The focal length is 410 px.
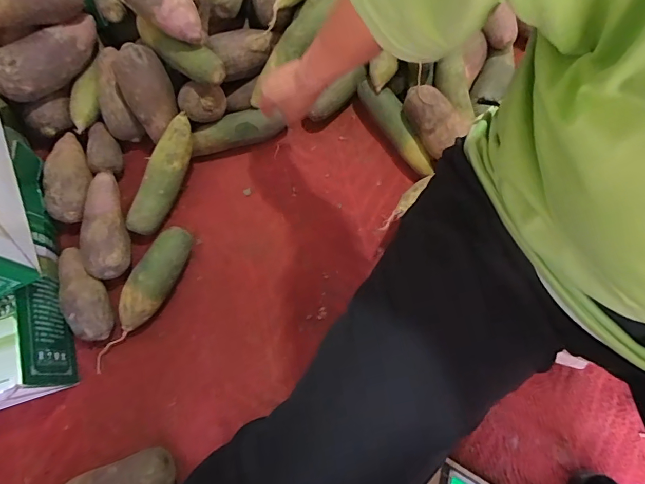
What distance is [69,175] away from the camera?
2.140 ft

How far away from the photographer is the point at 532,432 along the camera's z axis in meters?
0.614

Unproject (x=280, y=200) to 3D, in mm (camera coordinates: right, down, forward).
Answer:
(-74, -74, 716)

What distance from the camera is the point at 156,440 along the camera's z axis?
1.985 ft

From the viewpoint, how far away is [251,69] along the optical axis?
69.5 centimetres

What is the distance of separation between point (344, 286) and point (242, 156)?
298mm

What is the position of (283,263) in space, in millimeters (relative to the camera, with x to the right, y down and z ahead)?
(-66, 37, 689)

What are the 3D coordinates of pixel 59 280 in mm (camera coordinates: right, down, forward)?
(-400, 59, 620)

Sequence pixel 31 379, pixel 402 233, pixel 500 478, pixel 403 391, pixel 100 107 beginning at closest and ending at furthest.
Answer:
1. pixel 403 391
2. pixel 402 233
3. pixel 31 379
4. pixel 500 478
5. pixel 100 107

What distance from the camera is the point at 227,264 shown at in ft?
2.247

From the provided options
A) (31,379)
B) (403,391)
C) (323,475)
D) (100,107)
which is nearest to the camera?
(323,475)

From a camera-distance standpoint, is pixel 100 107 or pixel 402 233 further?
pixel 100 107

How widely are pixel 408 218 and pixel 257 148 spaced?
0.432m

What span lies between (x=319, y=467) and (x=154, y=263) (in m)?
0.454

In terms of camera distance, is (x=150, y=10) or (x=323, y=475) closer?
(x=323, y=475)

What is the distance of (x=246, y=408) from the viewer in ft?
2.033

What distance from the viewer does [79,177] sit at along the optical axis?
662 mm

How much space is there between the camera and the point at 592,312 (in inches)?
11.70

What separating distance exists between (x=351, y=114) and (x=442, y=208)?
44.2 cm

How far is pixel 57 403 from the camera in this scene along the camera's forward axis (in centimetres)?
62.2

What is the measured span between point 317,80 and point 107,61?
1.423ft

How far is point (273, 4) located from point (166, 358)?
0.586 metres

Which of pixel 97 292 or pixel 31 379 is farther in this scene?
pixel 97 292
